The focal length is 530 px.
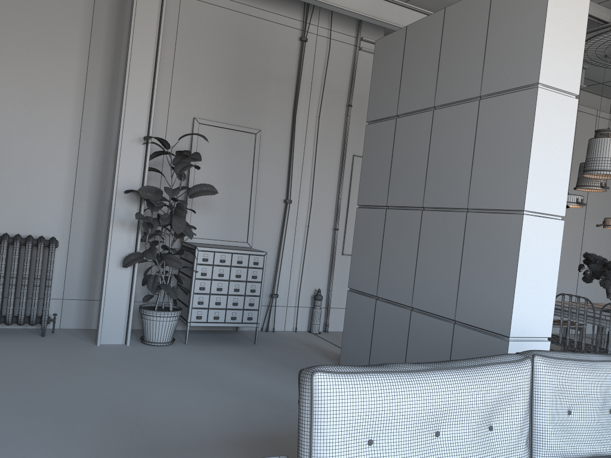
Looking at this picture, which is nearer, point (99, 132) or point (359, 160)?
point (99, 132)

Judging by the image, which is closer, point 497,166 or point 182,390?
point 497,166

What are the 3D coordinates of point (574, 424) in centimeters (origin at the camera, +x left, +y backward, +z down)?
(-114, -224, 83)

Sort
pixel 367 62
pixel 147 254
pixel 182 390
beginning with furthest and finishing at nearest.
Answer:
pixel 367 62 > pixel 147 254 > pixel 182 390

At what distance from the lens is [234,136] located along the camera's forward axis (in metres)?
6.23

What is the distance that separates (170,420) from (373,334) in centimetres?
199

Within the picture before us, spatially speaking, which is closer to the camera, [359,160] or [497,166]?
[497,166]

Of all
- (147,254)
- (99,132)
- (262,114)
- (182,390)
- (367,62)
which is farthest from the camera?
(367,62)

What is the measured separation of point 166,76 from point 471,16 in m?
3.38

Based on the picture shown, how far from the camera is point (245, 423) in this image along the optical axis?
3.55m

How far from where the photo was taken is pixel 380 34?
7.07 metres

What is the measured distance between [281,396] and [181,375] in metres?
0.90

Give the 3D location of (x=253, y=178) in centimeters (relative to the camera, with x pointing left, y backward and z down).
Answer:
(62, -630, -61)

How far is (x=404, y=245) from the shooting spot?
4.47 metres

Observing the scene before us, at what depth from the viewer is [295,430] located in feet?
11.6

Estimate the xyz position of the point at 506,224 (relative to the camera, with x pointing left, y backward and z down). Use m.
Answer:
(-1.33, -3.51, -0.03)

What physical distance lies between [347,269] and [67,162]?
3623 mm

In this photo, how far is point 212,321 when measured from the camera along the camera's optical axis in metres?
5.58

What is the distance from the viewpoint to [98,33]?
18.2 ft

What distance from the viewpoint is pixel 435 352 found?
13.1 feet

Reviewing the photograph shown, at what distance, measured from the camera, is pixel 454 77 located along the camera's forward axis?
13.5ft

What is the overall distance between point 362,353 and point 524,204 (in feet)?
7.13

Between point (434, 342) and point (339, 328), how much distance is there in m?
3.11
